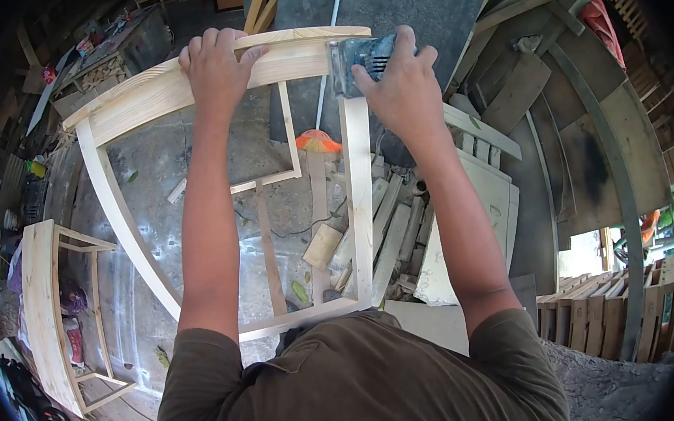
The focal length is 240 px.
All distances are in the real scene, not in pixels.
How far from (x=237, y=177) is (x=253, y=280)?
2.333 ft

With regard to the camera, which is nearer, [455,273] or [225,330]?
[225,330]

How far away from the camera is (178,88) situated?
11.05 inches

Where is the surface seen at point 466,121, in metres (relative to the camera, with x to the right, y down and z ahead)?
(0.699, -0.484, 1.116)

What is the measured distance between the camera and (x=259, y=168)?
1.597 m

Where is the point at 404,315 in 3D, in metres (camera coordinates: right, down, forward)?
(0.398, 0.613, 1.285)

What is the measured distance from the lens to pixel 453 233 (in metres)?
0.278

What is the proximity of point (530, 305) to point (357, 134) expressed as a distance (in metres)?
1.394

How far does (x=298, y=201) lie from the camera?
5.148 feet

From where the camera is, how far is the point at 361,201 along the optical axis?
508 mm

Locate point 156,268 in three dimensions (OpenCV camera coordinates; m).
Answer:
(-0.411, 0.129, 0.429)

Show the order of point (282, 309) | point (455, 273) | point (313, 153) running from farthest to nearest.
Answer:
point (313, 153), point (282, 309), point (455, 273)

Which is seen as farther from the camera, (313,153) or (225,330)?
(313,153)

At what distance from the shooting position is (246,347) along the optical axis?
123.8 cm

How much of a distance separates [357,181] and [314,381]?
0.366m

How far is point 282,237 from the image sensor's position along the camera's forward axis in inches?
56.86

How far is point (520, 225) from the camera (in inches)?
43.45

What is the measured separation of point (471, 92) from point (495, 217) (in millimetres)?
1290

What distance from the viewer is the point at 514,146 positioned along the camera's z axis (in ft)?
3.959

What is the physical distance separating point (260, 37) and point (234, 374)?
44.7 cm

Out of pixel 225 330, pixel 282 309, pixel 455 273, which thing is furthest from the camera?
pixel 282 309

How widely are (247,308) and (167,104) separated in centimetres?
130.5
